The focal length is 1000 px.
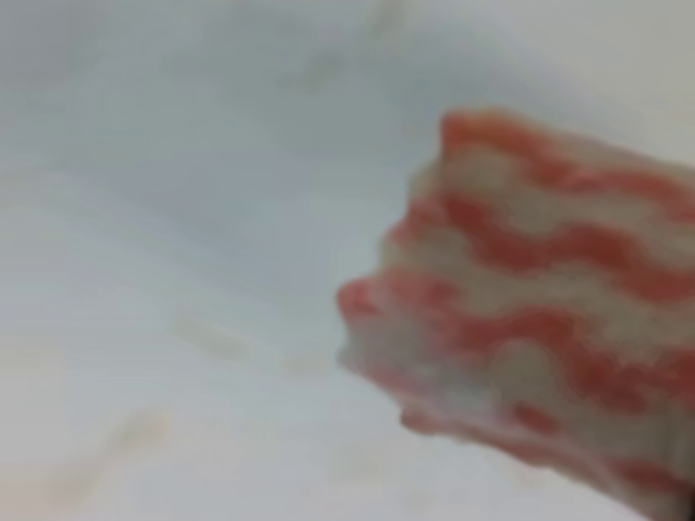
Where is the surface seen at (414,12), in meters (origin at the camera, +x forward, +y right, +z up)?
(0.248, 0.017, 0.061)

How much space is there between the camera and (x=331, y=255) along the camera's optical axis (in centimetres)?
23.8

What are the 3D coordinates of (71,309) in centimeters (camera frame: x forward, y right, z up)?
(24.1, -6.6, -1.2)

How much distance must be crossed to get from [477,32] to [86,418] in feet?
0.436

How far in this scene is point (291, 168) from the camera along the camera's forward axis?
0.794ft

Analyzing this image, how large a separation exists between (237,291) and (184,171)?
0.104 feet

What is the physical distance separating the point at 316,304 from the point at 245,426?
0.033 meters

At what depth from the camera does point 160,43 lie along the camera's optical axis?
24.5 centimetres

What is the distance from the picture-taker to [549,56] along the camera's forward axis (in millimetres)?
243

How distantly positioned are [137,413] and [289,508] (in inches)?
1.70

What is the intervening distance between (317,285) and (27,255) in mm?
70

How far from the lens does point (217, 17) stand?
246 millimetres

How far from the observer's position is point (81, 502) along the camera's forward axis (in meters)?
0.238

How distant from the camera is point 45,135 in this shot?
24.2 centimetres

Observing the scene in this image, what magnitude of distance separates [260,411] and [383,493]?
0.035m

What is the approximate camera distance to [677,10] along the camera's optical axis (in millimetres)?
240

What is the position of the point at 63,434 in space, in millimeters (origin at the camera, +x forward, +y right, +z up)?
(241, -68, -42)

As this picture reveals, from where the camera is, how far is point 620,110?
9.38 inches
